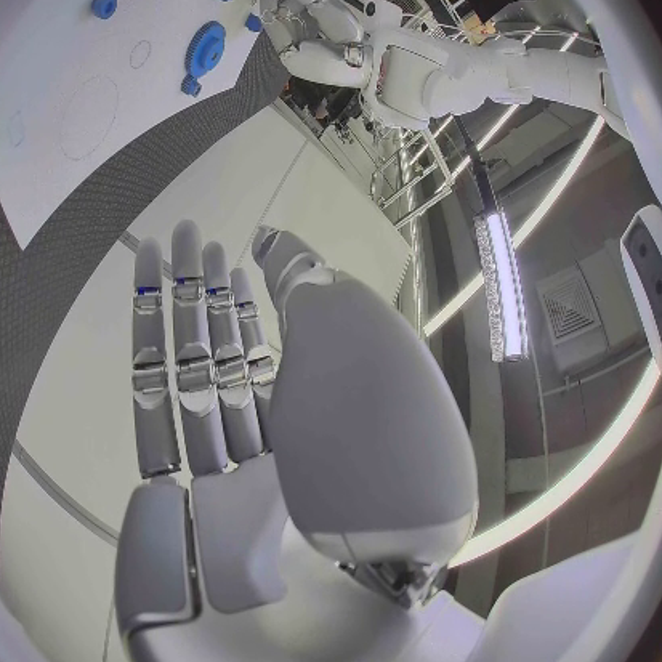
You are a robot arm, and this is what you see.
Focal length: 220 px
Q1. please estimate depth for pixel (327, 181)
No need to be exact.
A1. 51 in

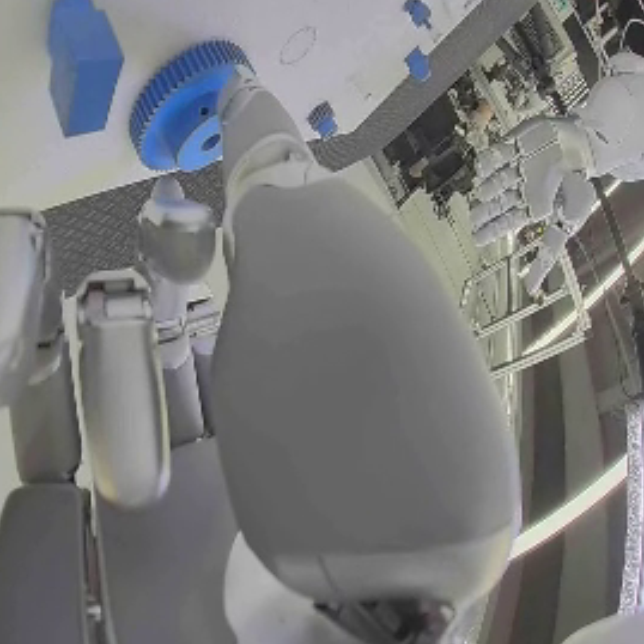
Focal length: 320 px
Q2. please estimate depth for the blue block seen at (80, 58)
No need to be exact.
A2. 2 in

